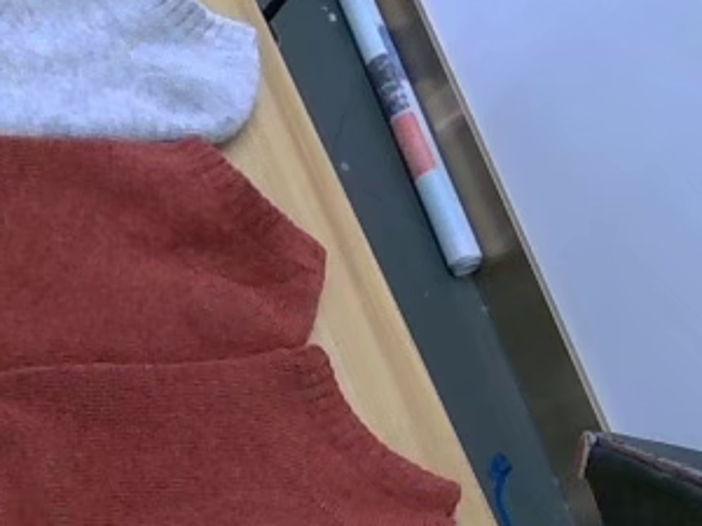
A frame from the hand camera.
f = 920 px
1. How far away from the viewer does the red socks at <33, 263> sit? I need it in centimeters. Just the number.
28.0
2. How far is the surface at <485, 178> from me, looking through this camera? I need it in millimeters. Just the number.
1269
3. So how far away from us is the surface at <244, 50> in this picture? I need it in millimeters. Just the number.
375
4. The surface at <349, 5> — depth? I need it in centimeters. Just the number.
137.4
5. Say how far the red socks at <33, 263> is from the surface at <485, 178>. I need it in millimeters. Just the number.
1032
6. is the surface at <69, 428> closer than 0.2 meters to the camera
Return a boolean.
False
